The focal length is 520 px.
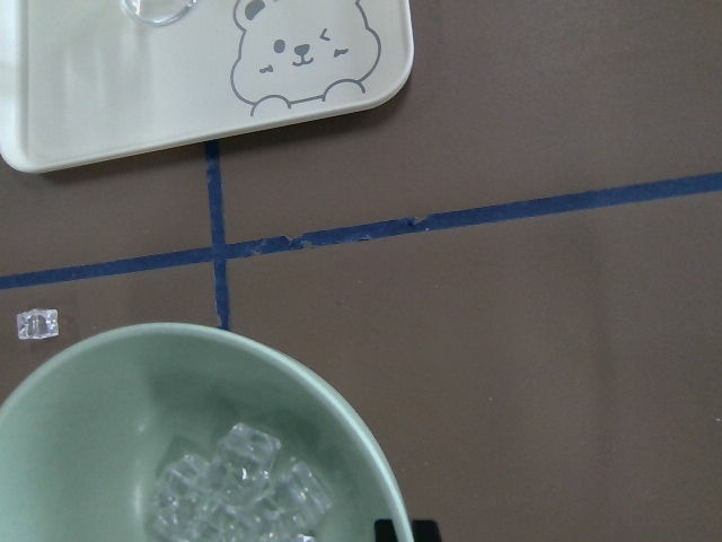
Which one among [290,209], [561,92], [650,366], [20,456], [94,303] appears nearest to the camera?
[20,456]

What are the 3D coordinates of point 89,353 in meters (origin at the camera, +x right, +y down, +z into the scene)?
(-0.094, 0.029, 0.179)

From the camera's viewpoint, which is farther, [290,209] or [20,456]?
[290,209]

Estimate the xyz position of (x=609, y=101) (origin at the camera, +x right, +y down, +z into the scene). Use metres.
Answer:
(0.141, -0.096, 0.298)

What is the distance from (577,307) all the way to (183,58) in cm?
30.7

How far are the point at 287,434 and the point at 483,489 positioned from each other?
0.153m

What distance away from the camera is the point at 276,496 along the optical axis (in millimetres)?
191

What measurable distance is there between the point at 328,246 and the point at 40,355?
22.8 centimetres

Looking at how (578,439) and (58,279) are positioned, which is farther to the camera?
(58,279)

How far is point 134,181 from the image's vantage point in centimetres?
36.8

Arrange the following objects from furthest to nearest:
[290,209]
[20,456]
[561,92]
[290,209] → [561,92] → [20,456]

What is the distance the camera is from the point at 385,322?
31.7 cm

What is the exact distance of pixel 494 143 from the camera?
31.1cm

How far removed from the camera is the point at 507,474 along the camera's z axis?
0.961ft

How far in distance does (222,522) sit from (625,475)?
0.697 ft

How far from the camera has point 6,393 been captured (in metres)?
0.377

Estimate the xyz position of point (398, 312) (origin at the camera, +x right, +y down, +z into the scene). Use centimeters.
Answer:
(2.2, 2.6, 31.5)

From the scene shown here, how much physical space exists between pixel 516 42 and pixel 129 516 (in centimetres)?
31.3

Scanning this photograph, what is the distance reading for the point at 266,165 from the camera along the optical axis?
13.56 inches

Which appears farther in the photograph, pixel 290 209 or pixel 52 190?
pixel 52 190

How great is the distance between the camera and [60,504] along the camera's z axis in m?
0.183

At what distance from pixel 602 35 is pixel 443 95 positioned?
96 millimetres

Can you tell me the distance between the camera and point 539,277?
0.298 metres
